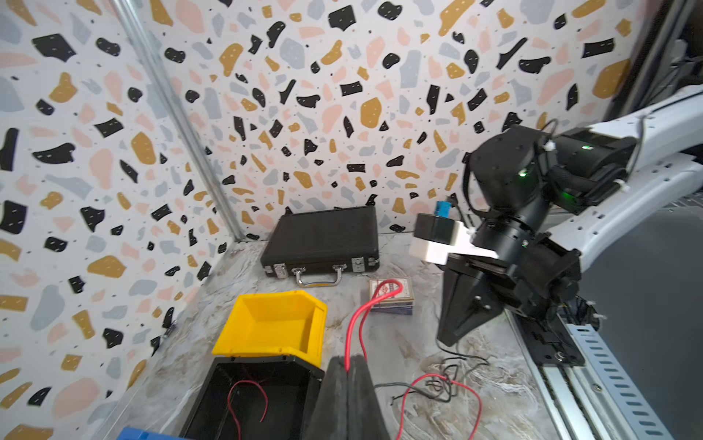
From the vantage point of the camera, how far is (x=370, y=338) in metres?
0.479

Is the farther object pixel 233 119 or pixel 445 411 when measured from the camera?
pixel 233 119

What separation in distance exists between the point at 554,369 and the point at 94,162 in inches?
34.78

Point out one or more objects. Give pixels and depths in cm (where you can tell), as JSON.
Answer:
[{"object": "black case", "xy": [323, 235], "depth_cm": 64.9}, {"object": "small box", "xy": [406, 292]}]

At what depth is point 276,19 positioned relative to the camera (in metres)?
0.522

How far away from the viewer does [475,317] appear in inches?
11.49

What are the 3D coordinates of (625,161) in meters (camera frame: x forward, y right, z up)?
(0.285, 0.323, 0.074)

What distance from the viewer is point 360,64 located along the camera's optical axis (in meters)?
0.552

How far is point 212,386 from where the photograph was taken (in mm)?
387

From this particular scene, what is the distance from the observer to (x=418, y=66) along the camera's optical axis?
544 mm

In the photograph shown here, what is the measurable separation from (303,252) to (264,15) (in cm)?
48.9

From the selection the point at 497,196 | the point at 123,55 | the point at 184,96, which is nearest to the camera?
the point at 497,196

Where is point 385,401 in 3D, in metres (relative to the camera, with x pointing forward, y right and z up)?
(0.392, 0.061, -0.258)

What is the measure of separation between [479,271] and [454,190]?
0.469 m

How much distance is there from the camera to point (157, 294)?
1.882ft

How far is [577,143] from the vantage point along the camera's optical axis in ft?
0.949

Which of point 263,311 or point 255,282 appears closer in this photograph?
point 263,311

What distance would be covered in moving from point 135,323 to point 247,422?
13.06 inches
